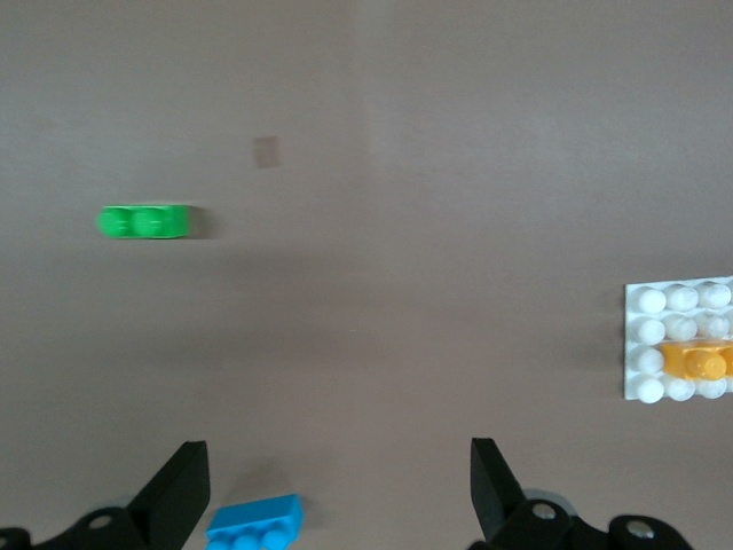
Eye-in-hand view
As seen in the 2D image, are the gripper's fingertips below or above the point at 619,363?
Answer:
below
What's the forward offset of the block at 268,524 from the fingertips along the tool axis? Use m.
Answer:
0.286 metres
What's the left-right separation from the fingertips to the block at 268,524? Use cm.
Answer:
left: 9.8 centimetres
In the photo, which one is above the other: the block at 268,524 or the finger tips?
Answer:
the finger tips
